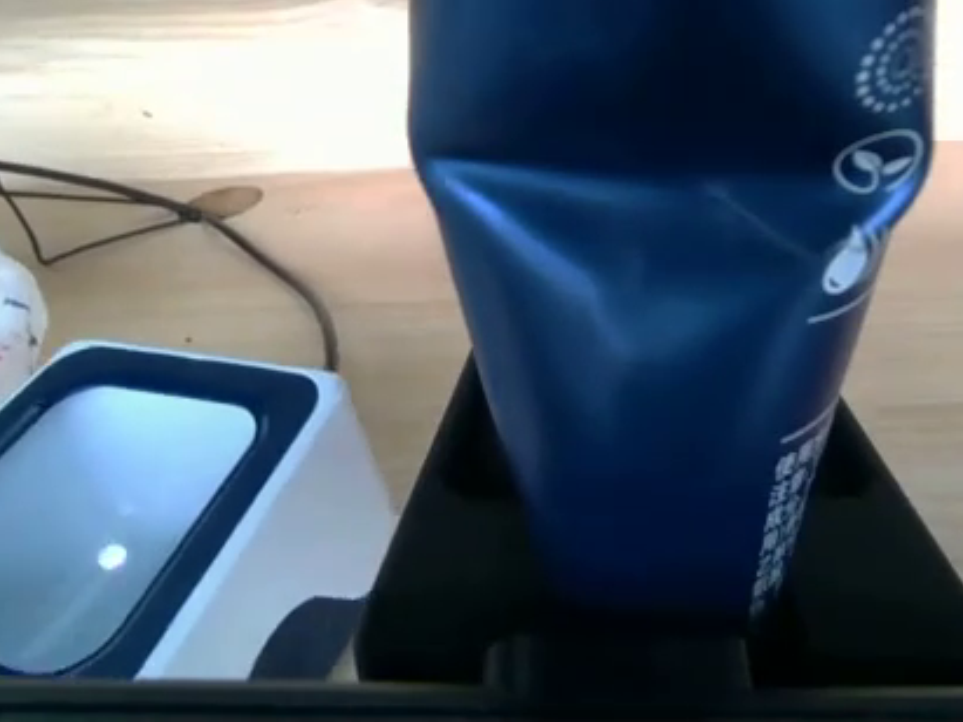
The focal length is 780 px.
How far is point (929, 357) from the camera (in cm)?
29.0
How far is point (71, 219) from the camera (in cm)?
46.6
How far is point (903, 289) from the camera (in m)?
0.326
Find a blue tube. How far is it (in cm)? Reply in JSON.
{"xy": [673, 22], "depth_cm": 4.5}
